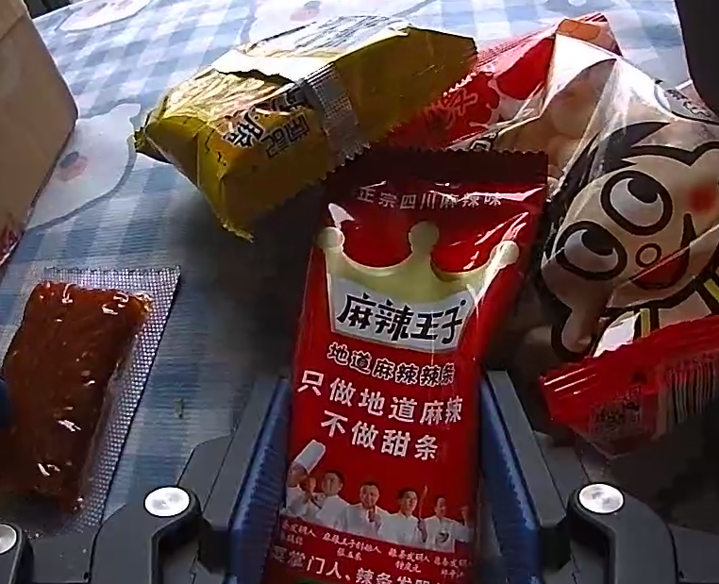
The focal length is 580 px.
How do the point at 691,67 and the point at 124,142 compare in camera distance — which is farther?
the point at 124,142

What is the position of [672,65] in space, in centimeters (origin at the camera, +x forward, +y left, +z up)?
(19.5, -12.5, 8.9)

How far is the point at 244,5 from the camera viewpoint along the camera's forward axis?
29.4cm

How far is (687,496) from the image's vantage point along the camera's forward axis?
0.112 m

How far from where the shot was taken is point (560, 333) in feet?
0.400

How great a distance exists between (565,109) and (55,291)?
0.165 meters

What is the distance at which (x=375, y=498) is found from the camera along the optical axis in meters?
0.106

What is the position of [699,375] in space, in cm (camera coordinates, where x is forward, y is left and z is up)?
(10.1, -6.7, -1.8)

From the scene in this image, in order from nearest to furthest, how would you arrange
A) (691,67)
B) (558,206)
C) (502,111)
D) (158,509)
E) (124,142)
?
(158,509) → (691,67) → (558,206) → (502,111) → (124,142)

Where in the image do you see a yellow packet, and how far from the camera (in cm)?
(292, 117), 13.8 cm

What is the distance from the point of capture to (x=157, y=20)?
311mm

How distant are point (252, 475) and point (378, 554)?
29 mm

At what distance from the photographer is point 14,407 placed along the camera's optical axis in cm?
15.1

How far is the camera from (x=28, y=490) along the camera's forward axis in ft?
0.464

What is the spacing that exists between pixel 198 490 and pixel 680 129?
124mm

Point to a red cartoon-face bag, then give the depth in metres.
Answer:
(688,277), 0.105 metres

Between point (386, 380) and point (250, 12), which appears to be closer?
point (386, 380)

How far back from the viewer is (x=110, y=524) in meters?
0.076

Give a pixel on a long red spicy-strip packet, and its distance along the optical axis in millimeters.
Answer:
(395,400), 116 millimeters
